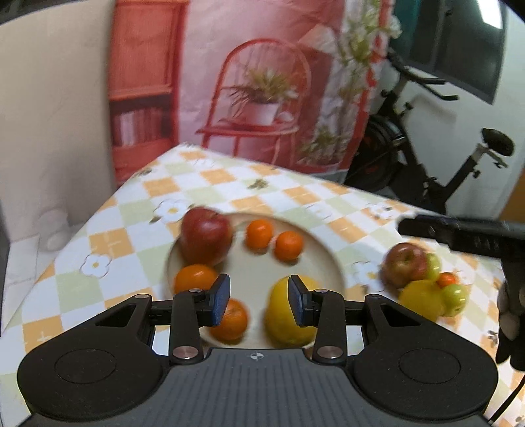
### With image rows numbered from the top starting at zero, is the row number of the yellow lemon near (x=279, y=322) smaller than that of the apple near (x=206, y=232)?
no

### If the apple near (x=206, y=232) stays put and the exercise bike near (x=376, y=168) is nudged sideways toward it, is the exercise bike near (x=376, y=168) nudged left or right?
left

